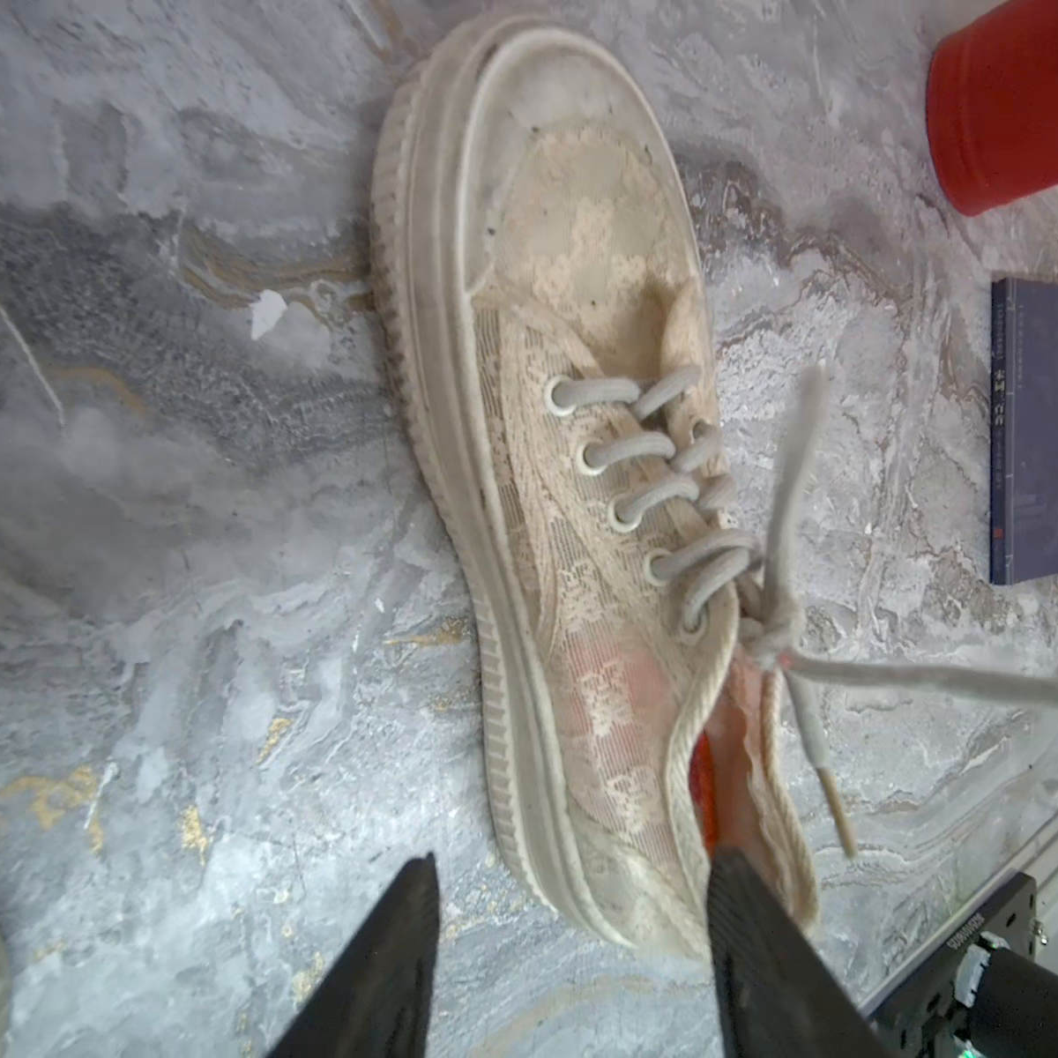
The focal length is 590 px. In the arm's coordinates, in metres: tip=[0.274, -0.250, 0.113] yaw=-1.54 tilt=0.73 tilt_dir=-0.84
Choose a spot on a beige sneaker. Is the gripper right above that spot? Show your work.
Beige sneaker: pixel (533, 240)
Where the gripper would land: (389, 717)
Error right in the image: about 0.024 m
Error up in the image: about 0.119 m
Image right, in the arm's axes = (cos(yaw), sin(yaw)) = (cos(-1.54), sin(-1.54)) = (0.031, -1.000)
Image up, in the arm's axes = (-sin(yaw), cos(yaw)) = (1.000, 0.031)
Move = error right * image right + error up * image up = 0.024 * (0.031, -1.000) + 0.119 * (1.000, 0.031) = (0.120, -0.020) m
Target = tip + move = (0.274, -0.250) + (0.120, -0.020) = (0.394, -0.270) m
Distance to move = sqrt(0.120^2 + (-0.020)^2) = 0.122 m
Lined up (within 0.02 m)? 0.122 >= 0.02, so no
